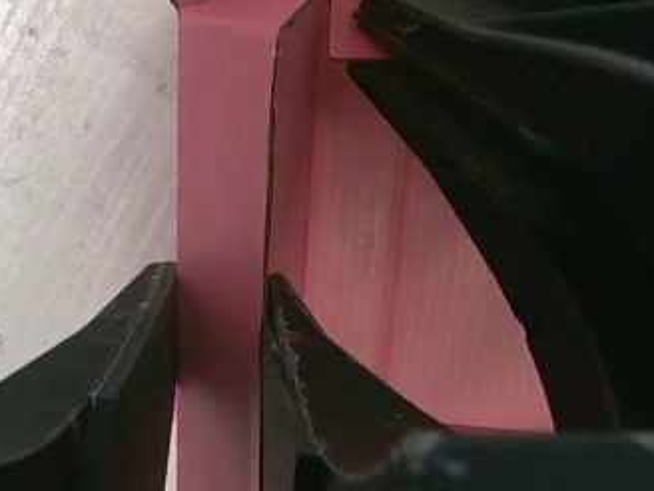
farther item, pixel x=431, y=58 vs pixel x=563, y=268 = pixel x=431, y=58
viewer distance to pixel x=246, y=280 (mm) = 137
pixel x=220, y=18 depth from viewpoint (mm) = 128
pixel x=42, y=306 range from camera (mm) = 205
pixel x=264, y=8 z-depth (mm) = 132
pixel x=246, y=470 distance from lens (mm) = 147
